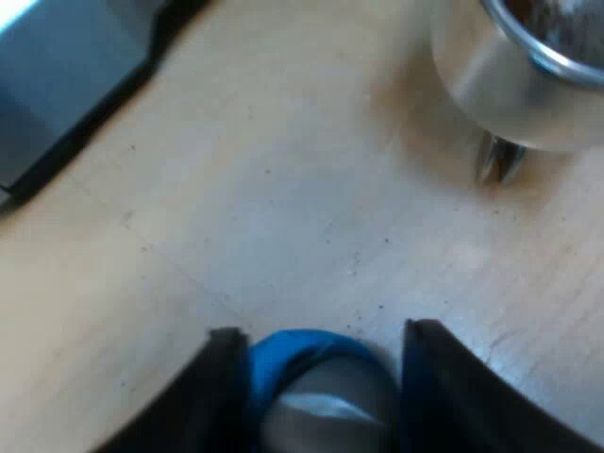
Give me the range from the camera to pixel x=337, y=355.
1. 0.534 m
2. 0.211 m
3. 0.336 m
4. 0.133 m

4. 0.133 m

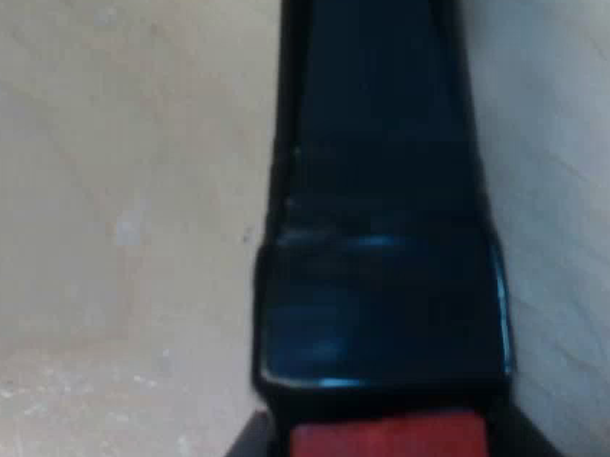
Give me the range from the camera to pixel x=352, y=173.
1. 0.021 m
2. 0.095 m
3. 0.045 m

2. 0.095 m

